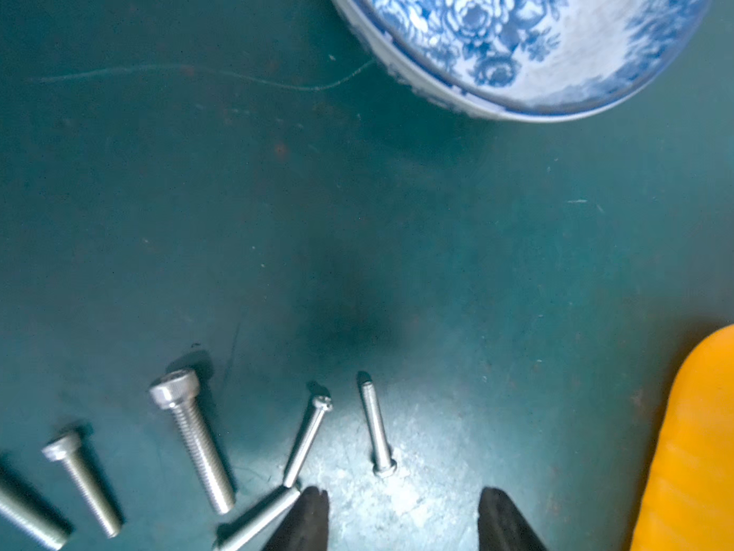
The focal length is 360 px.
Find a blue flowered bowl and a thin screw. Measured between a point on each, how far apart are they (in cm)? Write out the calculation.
Blue flowered bowl: at (524, 60), depth ≈ 11.9 cm
Thin screw: at (62, 452), depth ≈ 10.9 cm
Offset in the image plane ≈ 18.8 cm
Depth offset = 11.9 - 10.9 = 1.0 cm
Total distance = √(offset in the image plane² + depth offset²) = √(18.8² + 1.0²) = 18.8 cm
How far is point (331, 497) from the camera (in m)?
0.135
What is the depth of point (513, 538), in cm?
7.4
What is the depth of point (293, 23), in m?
0.117
